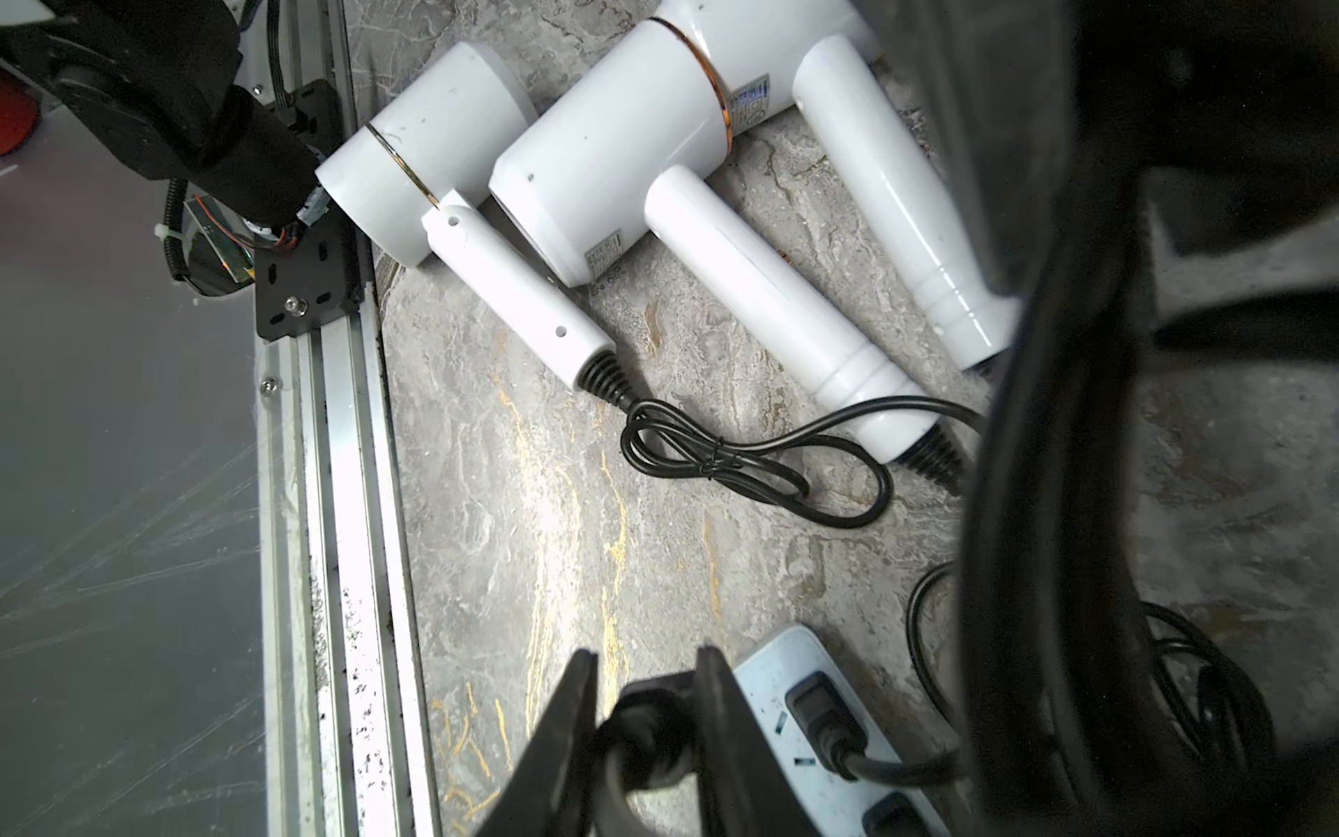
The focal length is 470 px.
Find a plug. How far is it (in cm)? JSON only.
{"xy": [825, 719], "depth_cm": 16.9}
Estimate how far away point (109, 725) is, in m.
0.259
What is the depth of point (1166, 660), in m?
0.182
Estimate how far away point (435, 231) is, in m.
0.258
